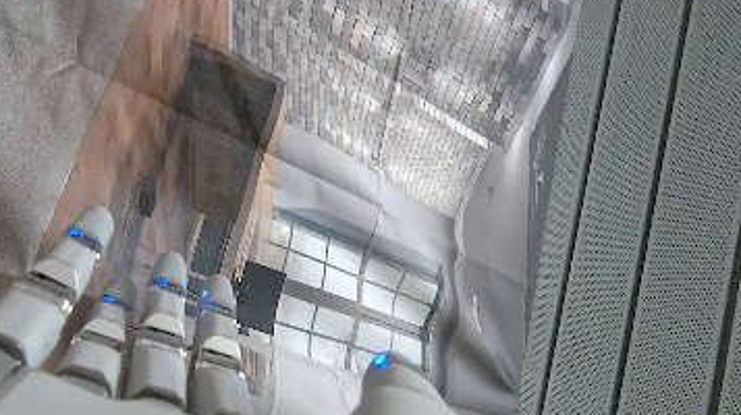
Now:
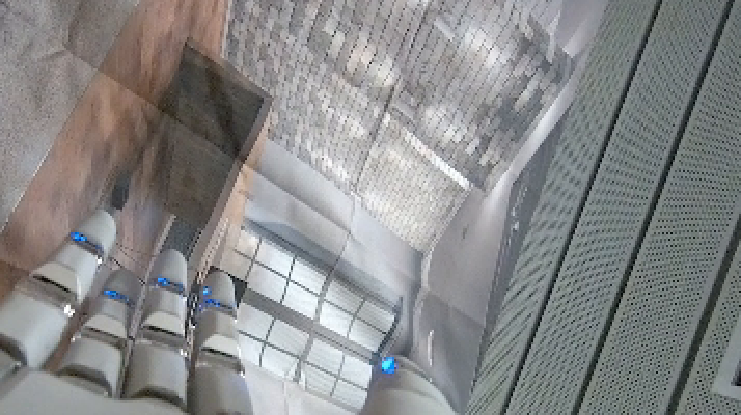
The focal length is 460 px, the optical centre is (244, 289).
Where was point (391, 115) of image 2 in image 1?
[401, 84]
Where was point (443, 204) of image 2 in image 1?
[465, 166]
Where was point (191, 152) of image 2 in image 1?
[213, 148]
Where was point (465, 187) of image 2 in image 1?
[485, 146]
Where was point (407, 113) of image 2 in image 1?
[417, 80]
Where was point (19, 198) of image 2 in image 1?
[49, 216]
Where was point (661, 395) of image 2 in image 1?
[710, 332]
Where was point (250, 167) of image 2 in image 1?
[272, 154]
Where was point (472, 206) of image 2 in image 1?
[494, 164]
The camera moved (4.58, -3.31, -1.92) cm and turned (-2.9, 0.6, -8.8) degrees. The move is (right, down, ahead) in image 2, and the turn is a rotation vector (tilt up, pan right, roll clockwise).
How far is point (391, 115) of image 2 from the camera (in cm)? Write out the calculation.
Same point in image 1: (401, 84)
Lens distortion: small, but non-square pixels can throw off triangulation
Estimated depth ≈ 65.9 cm
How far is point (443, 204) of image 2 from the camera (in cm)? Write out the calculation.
Same point in image 1: (465, 166)
Lens distortion: small, but non-square pixels can throw off triangulation
Estimated depth ≈ 71.2 cm
